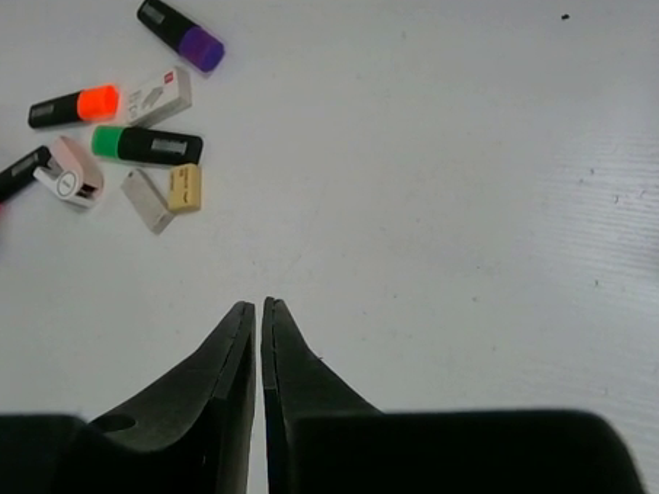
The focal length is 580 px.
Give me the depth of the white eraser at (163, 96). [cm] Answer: The white eraser at (163, 96) sits about 44.1 cm away.
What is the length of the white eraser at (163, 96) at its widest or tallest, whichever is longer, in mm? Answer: About 58 mm, I think.
